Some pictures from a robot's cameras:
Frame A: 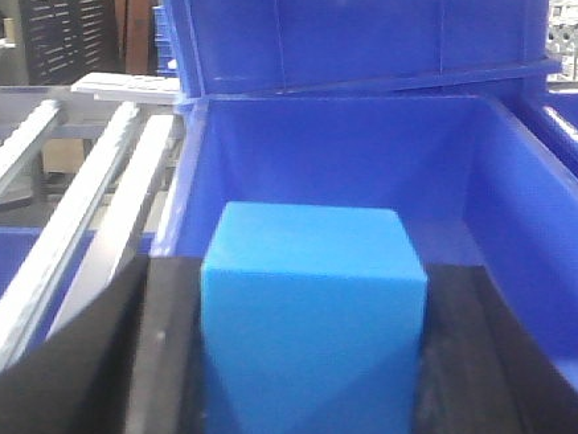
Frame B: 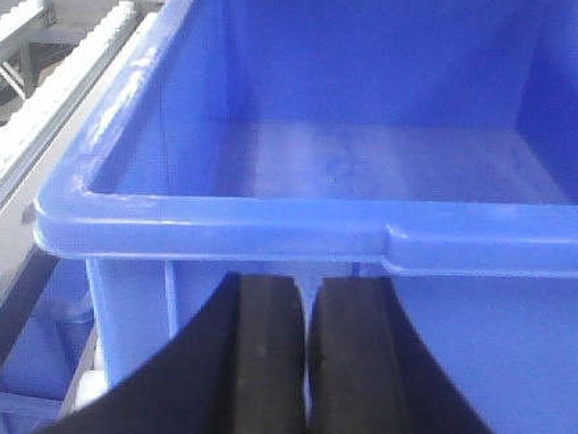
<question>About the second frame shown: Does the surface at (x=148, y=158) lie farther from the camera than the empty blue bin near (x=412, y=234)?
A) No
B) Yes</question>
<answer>B)</answer>
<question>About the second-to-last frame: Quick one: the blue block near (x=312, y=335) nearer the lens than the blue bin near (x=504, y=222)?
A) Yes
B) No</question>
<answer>A)</answer>
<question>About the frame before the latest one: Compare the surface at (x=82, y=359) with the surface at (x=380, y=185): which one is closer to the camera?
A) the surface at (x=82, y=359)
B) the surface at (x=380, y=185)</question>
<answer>A)</answer>
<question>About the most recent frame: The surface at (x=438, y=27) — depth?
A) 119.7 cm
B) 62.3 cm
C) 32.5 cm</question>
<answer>B)</answer>
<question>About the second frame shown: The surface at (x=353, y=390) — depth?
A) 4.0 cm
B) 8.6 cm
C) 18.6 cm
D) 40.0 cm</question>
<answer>B)</answer>
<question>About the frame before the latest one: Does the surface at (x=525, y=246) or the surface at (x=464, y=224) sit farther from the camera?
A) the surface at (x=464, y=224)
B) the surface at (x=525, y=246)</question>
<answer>A)</answer>
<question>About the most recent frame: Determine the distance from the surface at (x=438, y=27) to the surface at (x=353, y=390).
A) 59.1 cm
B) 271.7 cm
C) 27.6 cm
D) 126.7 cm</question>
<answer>A)</answer>
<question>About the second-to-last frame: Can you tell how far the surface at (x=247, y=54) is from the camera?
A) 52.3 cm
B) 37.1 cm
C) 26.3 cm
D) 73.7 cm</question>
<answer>D)</answer>
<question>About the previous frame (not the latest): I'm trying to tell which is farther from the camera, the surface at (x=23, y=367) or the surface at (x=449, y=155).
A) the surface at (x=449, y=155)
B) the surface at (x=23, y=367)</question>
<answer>A)</answer>
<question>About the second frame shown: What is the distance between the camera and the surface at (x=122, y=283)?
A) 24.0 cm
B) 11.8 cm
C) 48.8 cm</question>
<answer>A)</answer>
